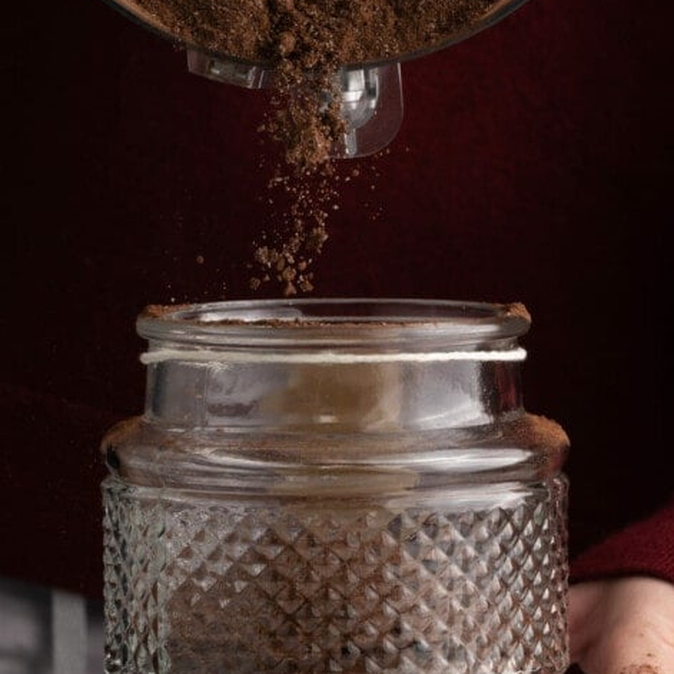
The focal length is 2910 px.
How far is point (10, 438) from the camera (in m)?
1.05
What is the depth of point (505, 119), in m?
1.05
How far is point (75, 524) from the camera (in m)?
1.06
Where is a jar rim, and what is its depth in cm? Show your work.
Position in the image: (337, 325)
Endpoints: (136, 325), (530, 322)
Span in pixels = sqrt((530 - 136)^2 + (325 - 322)^2) = 394 px
Physical span ≈ 10.3 cm
Distance from the camera = focal length * physical span / span in pixels = 2910 * 10.3 / 394 = 76.1 cm
